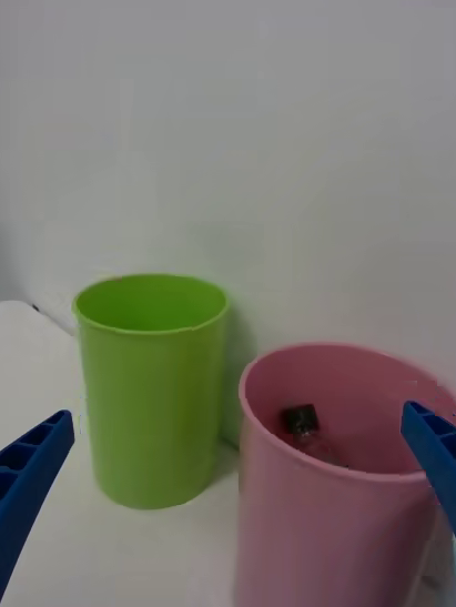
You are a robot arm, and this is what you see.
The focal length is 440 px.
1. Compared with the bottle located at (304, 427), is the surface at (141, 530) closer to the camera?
no
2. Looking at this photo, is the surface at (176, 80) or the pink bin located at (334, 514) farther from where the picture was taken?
surface at (176, 80)
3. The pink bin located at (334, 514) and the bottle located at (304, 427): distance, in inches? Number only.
4.8
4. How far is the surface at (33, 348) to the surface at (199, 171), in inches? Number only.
20.2
